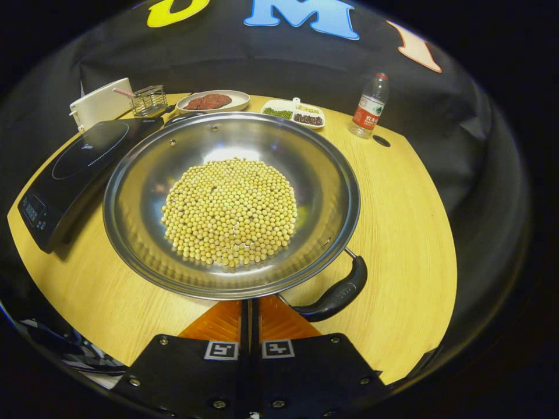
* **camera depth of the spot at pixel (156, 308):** 13.4 centimetres
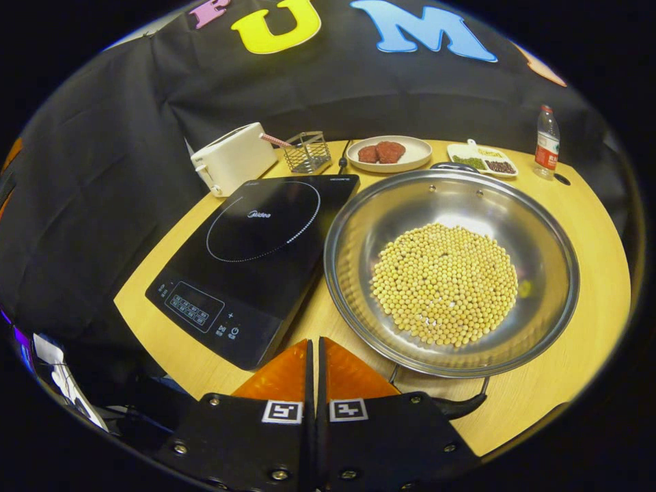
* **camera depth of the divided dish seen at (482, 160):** 37.2 centimetres
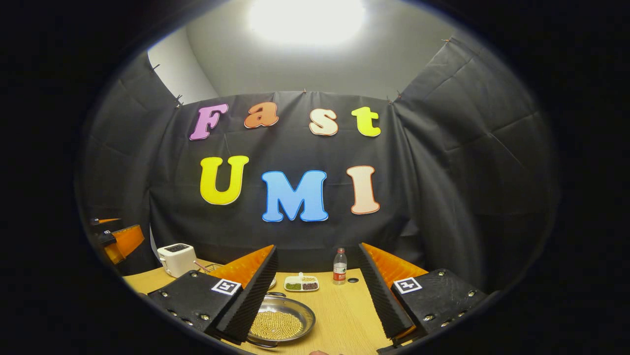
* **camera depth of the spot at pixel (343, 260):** 60.5 centimetres
